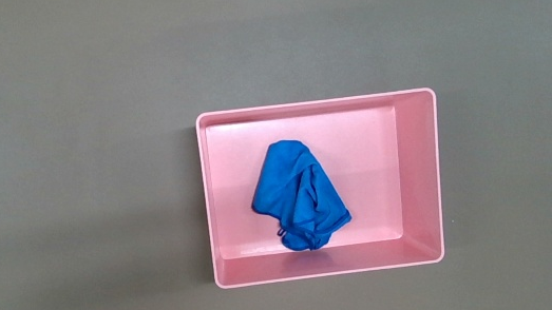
The breadth of the rag is about 10.3 cm.
The true length of the rag, not its pixel size, is 15.3 cm.
The camera is separated from the pink bin by 58.7 cm.
